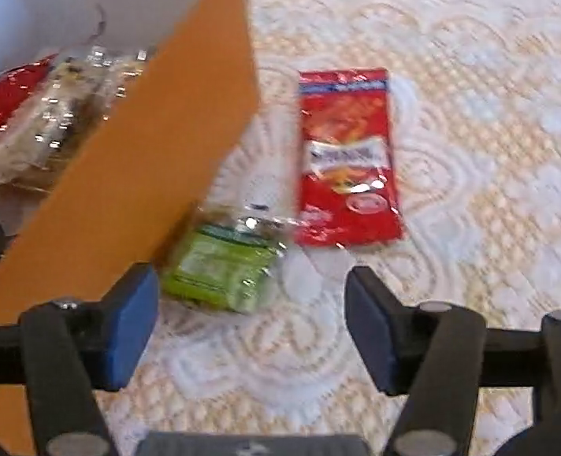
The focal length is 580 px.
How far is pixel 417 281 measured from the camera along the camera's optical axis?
1.083 ft

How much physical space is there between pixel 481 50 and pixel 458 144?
10.1 cm

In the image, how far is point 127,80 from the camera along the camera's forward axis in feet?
1.152

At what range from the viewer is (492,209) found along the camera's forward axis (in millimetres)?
350

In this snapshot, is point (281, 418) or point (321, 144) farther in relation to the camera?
point (321, 144)

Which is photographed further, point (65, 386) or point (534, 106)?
point (534, 106)

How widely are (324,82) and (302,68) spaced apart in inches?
1.18

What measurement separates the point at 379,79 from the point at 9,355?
360 mm

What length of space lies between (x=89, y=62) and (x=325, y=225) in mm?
172

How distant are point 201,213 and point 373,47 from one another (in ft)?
0.638

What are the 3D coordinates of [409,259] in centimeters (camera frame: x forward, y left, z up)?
(33.7, -7.4, -1.9)

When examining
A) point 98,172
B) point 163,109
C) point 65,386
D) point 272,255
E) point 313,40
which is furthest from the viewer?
point 313,40

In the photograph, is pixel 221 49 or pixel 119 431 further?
pixel 221 49

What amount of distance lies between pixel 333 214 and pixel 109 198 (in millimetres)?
137

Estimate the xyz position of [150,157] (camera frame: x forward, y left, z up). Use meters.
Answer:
(0.296, 0.067, 0.036)

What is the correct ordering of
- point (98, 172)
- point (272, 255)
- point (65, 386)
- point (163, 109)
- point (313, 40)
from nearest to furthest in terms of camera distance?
point (65, 386) → point (98, 172) → point (163, 109) → point (272, 255) → point (313, 40)

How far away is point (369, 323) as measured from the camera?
11.5 cm

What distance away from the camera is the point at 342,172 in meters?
0.364

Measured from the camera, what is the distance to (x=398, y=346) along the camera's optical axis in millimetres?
99

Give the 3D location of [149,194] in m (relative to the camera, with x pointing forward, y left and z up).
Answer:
(0.308, 0.069, 0.017)

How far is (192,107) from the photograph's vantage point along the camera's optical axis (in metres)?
0.321

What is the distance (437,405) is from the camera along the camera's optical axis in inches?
2.81

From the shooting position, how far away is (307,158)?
0.373m
